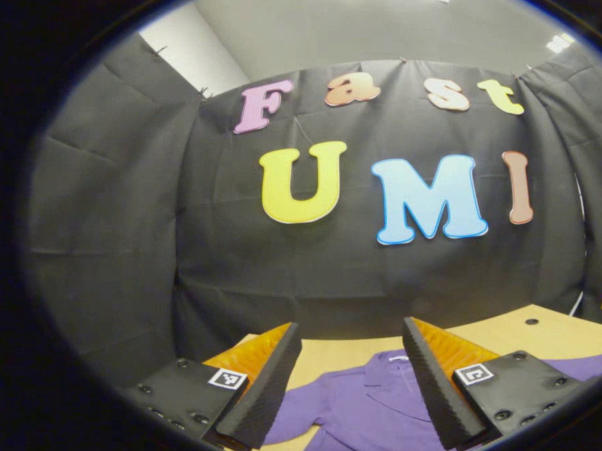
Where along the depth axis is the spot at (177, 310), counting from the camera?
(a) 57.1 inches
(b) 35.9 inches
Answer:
(b) 35.9 inches
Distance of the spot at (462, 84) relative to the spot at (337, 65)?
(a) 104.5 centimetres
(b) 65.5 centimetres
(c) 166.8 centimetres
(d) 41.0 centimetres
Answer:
(b) 65.5 centimetres
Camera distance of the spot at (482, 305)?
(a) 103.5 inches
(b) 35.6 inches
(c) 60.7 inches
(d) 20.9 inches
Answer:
(d) 20.9 inches
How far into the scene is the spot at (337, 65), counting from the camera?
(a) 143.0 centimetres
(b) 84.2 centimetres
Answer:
(b) 84.2 centimetres
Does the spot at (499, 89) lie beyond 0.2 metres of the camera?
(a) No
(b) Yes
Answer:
(b) Yes
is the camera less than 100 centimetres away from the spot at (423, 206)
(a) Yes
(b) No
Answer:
(a) Yes
